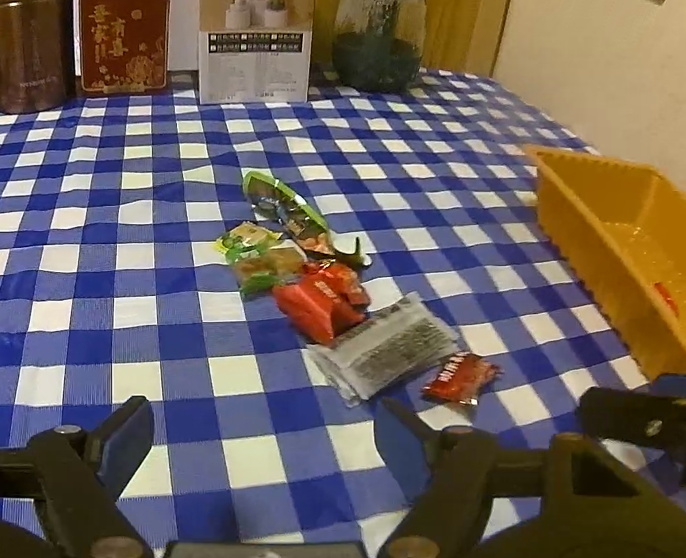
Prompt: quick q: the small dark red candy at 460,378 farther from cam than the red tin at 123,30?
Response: No.

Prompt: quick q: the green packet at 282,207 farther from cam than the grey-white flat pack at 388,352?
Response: Yes.

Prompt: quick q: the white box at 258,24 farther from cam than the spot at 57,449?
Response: Yes.

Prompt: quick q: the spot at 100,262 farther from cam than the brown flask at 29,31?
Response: No.

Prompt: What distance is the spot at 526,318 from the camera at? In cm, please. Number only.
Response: 35.4

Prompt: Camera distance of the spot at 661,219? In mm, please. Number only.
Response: 475

